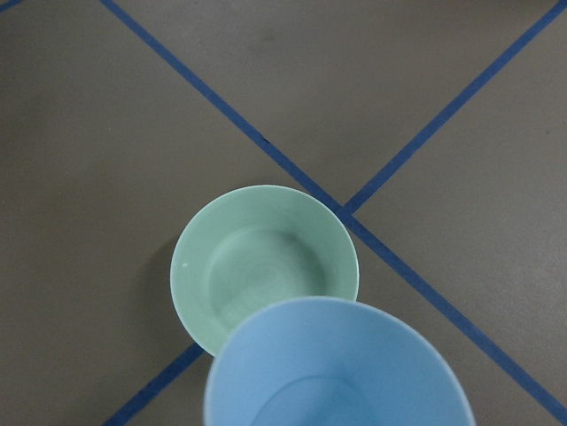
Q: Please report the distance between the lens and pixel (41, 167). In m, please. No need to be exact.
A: Close to 0.34 m.
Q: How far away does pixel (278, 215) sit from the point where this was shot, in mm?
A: Roughly 302 mm from the viewpoint.
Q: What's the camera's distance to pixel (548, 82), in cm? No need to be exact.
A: Estimated at 38 cm.
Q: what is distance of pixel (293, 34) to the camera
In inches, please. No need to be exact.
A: It's roughly 16 in from the lens.
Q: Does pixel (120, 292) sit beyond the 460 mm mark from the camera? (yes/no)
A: No.
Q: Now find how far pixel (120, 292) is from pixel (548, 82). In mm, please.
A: Close to 412 mm.
